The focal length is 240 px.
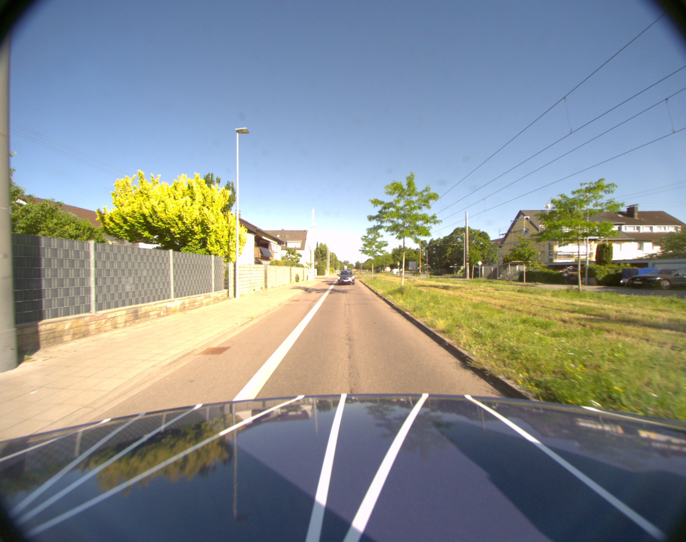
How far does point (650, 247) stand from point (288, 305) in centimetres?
5625

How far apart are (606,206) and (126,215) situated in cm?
2373

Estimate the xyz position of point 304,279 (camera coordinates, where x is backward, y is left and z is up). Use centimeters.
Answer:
(-3326, 552, -84)

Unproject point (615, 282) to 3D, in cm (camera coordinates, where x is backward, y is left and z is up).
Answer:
(-2228, -2505, -84)

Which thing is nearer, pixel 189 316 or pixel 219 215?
pixel 189 316

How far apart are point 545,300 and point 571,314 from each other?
17.1 feet

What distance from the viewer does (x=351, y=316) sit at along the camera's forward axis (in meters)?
9.17

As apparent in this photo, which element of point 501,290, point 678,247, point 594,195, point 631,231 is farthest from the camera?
point 631,231

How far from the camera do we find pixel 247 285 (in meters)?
14.4

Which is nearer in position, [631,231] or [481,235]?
[631,231]

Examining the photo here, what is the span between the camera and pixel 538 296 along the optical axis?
13920 mm

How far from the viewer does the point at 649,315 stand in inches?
329

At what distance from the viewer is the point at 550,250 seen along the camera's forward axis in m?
36.4

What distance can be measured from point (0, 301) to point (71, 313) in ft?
6.24

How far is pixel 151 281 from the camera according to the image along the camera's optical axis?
23.8 feet

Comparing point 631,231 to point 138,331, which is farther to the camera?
point 631,231

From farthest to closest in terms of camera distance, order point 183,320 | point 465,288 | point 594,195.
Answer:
point 465,288 → point 594,195 → point 183,320

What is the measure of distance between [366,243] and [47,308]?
24216 mm

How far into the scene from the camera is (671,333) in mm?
5746

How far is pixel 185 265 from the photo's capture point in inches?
346

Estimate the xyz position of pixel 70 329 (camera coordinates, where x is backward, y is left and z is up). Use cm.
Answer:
(-495, 564, -115)

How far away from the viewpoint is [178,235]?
12.2m

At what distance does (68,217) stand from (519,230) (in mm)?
55216
